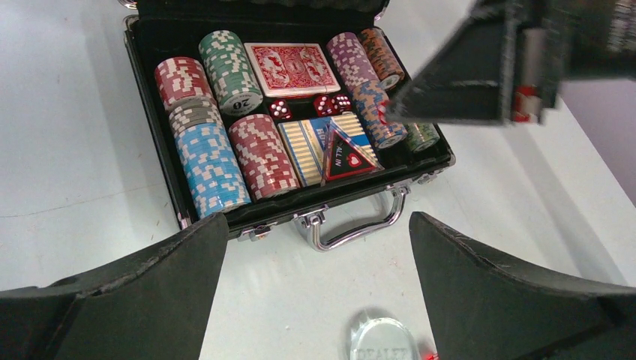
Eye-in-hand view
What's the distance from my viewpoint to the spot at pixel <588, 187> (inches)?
Approx. 21.5 in.

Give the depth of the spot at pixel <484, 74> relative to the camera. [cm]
Approx. 18.7 cm.

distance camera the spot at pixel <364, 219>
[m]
Approx. 0.327 m.

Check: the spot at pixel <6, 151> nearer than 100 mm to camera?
No.

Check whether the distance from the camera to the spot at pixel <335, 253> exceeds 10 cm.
Yes.

